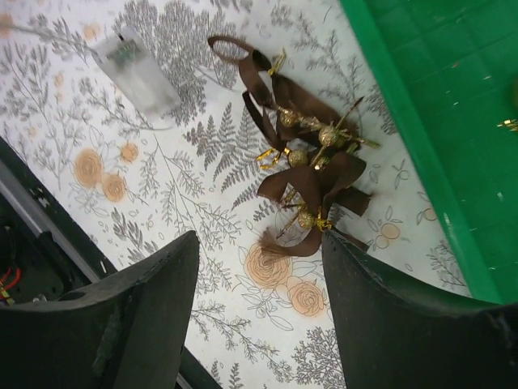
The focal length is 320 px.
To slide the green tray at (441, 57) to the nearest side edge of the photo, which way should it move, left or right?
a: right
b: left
a: right
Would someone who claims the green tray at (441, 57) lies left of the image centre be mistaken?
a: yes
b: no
a: yes
